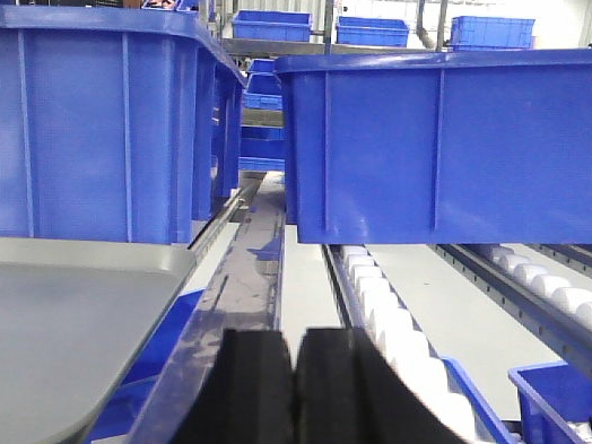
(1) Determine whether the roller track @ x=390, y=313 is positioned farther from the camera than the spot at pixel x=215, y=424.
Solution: Yes
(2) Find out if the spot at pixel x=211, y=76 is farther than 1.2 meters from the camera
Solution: No
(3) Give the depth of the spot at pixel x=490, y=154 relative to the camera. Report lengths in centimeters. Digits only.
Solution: 49.9
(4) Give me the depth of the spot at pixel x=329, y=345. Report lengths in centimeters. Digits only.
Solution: 10.2
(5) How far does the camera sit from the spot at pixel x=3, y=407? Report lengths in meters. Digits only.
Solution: 0.233
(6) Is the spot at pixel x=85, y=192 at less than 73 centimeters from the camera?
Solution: Yes
